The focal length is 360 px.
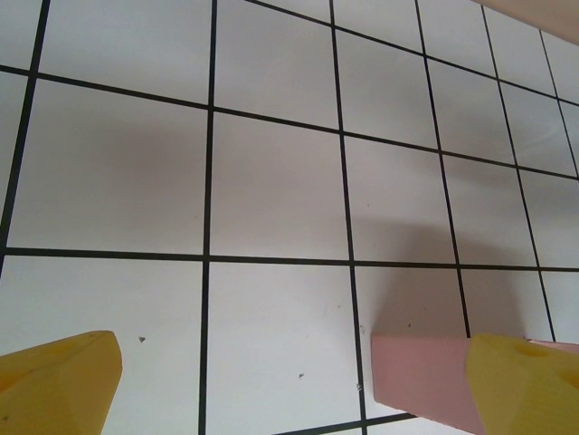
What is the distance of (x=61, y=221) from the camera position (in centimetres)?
18.6

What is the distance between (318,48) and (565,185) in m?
0.300

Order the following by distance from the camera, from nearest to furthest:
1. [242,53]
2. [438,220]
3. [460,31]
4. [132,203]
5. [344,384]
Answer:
[132,203], [344,384], [242,53], [438,220], [460,31]

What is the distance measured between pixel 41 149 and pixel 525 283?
0.373m

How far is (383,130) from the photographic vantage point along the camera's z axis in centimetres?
29.1

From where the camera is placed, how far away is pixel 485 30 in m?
0.390

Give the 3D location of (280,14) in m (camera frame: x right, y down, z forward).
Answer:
(-0.005, -0.163, 0.282)

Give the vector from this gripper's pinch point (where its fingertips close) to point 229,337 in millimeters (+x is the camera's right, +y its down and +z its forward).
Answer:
(-35, 33, 110)

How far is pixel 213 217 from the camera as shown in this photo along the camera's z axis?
0.716ft

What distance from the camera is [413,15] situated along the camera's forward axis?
348 mm

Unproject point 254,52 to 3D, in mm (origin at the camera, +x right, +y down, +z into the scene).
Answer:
(-24, -123, 262)

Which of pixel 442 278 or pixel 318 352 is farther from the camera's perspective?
pixel 442 278

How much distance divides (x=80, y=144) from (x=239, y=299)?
12.6 cm

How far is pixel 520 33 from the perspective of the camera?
1.372 ft

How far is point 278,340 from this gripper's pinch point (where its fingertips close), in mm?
126

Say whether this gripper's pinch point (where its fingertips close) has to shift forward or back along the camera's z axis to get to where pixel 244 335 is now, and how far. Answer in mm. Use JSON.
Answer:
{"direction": "forward", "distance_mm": 113}

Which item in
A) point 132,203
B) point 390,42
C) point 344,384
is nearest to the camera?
point 132,203

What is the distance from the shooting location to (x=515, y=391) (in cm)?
7.5

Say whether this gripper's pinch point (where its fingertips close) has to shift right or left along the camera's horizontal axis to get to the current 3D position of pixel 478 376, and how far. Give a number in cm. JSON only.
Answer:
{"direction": "right", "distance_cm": 4.5}

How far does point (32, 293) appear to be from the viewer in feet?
0.568

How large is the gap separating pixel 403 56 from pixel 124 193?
270mm

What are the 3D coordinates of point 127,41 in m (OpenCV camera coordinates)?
(-0.102, -0.113, 0.226)

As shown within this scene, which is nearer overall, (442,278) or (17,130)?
(17,130)

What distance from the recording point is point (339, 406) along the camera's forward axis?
218 millimetres

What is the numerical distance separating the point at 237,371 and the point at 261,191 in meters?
0.110

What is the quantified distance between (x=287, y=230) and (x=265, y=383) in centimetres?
9.3

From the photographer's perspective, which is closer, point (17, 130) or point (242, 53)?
point (17, 130)
